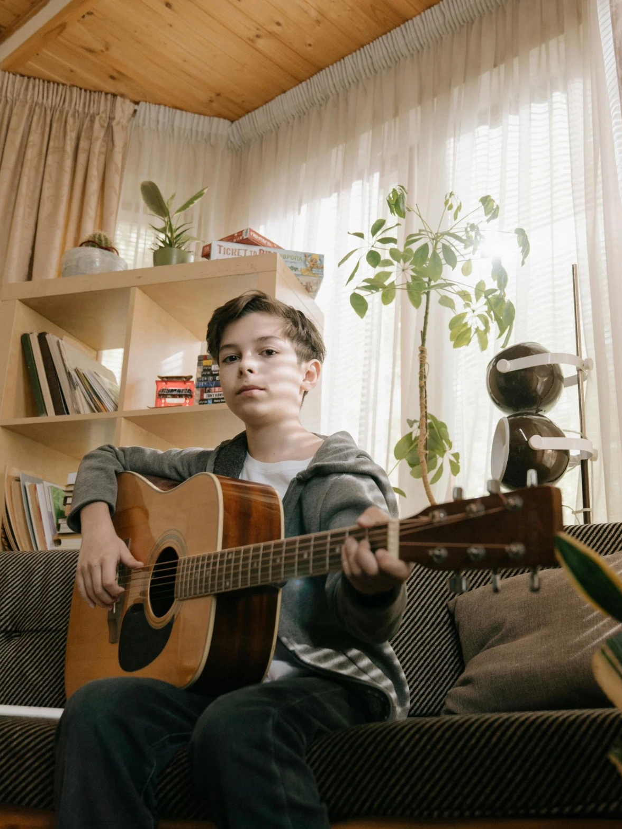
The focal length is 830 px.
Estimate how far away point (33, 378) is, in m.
2.594
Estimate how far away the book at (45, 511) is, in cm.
246.3
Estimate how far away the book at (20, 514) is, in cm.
244.9
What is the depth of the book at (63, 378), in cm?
256.4
